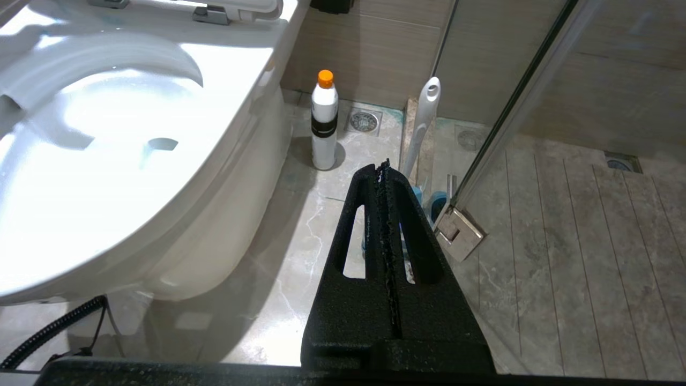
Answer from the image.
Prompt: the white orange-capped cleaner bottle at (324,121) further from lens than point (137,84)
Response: yes

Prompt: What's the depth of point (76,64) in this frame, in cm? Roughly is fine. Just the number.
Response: 52

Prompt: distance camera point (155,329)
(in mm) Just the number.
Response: 662

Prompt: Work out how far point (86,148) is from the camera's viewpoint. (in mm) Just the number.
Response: 544

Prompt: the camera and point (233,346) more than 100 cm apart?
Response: no

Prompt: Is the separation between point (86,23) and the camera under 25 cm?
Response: no

